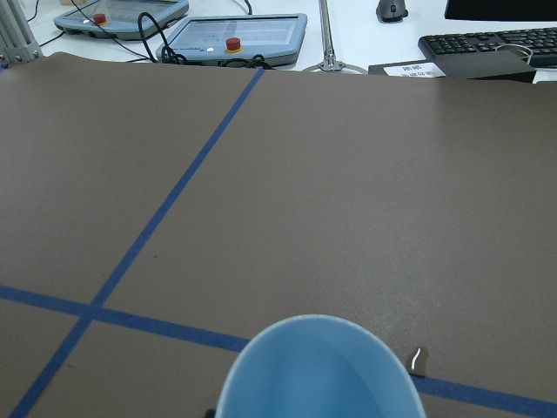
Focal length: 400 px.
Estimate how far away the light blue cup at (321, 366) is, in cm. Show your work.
Physical span ≈ 6.6 cm
Edges: (232, 366), (402, 366)
Span in the image = 402 − 232 = 170 px
Depth = focal length × physical span / span in the image = 400 × 6.6 / 170 = 15.5 cm
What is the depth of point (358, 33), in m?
0.882
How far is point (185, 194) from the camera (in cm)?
37.0
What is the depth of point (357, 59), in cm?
78.5
